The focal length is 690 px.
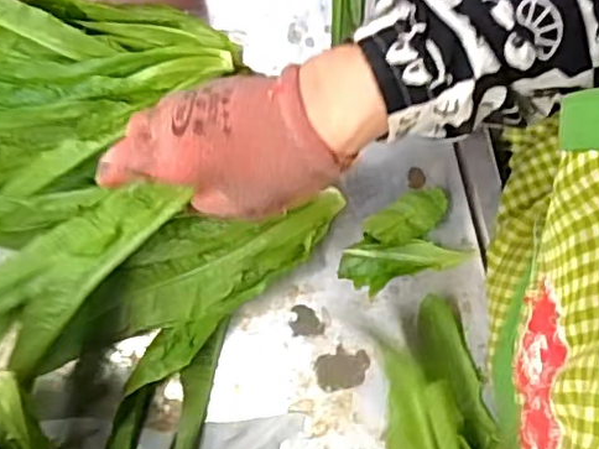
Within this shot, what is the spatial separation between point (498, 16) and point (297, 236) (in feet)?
0.631

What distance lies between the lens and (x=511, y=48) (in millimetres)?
339

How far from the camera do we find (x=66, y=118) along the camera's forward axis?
1.456ft

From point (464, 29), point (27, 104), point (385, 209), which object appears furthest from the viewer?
point (385, 209)

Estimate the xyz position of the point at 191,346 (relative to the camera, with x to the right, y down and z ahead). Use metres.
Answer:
(-0.070, 0.079, 0.449)

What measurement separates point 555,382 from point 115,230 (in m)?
0.257

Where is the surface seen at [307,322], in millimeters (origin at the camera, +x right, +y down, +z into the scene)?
(6, 68, 478)

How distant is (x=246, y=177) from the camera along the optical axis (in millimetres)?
361

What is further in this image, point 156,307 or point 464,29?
point 156,307

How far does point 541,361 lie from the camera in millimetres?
316

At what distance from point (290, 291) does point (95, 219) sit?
0.142 meters

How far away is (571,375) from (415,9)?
0.185 m

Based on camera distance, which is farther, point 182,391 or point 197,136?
point 182,391

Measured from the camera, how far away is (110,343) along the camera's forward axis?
1.580ft

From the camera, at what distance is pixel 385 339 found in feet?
1.551

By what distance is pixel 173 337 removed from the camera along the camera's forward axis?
452 millimetres

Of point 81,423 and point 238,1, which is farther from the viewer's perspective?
point 238,1

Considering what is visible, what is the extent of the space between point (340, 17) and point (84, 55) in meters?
0.182

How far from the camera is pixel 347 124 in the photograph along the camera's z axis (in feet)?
1.140

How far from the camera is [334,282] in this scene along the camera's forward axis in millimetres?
483

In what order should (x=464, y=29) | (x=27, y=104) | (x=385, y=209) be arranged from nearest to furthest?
1. (x=464, y=29)
2. (x=27, y=104)
3. (x=385, y=209)

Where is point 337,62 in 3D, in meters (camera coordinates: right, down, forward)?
(0.020, -0.084, 0.357)

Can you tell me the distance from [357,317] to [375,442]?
0.085 meters
